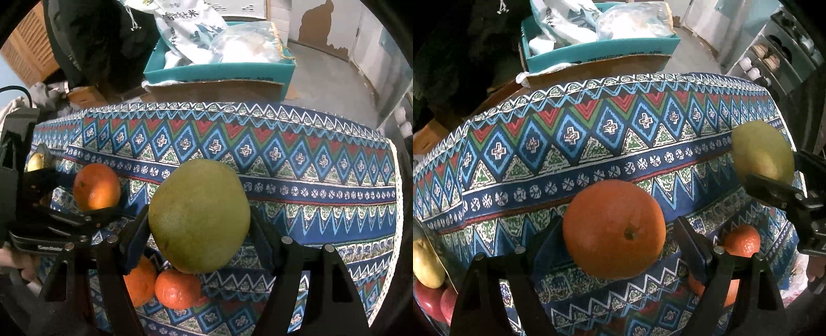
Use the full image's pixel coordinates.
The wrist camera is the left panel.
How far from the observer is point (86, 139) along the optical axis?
0.22 meters

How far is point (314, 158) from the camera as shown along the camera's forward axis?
0.16 meters

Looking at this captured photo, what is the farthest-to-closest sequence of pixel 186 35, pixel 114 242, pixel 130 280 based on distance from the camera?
pixel 186 35 → pixel 130 280 → pixel 114 242

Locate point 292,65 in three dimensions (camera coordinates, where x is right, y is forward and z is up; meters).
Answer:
(0.199, 0.249, 0.219)

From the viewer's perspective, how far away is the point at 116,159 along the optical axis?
0.21 m

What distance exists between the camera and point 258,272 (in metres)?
0.14

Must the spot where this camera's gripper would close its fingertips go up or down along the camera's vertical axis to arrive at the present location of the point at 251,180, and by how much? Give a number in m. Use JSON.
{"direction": "up", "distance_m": 0.022}

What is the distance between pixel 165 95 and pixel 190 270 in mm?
398

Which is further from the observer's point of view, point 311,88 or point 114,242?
point 311,88

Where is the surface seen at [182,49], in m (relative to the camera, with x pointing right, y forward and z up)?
(-0.045, 0.324, 0.299)

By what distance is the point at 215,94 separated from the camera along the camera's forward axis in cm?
36.3

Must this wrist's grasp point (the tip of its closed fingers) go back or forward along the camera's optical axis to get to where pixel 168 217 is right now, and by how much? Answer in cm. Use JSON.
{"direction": "back", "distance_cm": 4.6}

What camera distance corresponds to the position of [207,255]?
76 millimetres

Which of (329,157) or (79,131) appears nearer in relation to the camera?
(329,157)

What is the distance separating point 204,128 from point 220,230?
136 millimetres

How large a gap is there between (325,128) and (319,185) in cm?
7.7

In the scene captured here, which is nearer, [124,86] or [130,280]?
[130,280]

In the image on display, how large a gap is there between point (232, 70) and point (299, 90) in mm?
647

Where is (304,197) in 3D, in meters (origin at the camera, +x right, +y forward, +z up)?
(0.125, 0.157, -0.036)

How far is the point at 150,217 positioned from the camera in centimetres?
9.3

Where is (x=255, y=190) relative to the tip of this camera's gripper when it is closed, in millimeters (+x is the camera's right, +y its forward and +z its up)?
(62, 44, 10)

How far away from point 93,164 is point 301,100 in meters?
0.88

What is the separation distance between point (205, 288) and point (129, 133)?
0.758ft

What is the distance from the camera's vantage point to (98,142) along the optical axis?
22.4 centimetres

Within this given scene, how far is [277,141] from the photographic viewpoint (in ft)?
0.58

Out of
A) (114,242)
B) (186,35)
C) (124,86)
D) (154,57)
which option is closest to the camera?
(114,242)

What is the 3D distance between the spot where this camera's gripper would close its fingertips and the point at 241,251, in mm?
75
